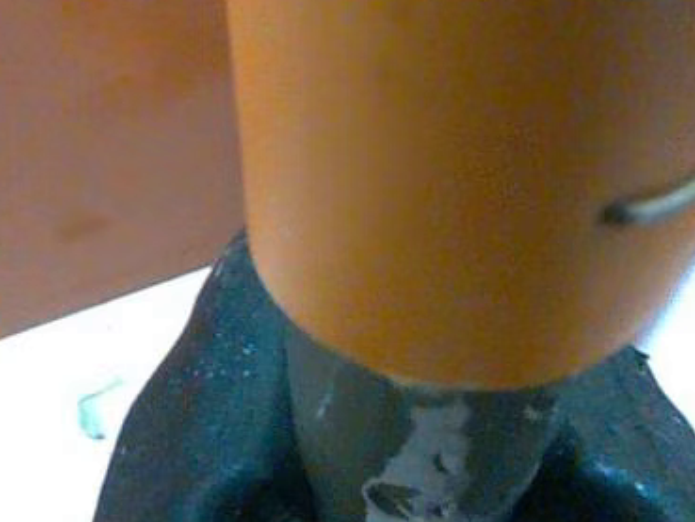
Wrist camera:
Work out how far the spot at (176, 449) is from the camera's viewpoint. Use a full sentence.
The range from the camera to the spot at (176, 449) is 6.0 centimetres.
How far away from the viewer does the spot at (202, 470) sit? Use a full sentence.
In this image, the depth of the spot at (202, 470) is roughly 6.0 centimetres.
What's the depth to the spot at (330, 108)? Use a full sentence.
The spot at (330, 108) has a depth from the camera of 5.1 centimetres.
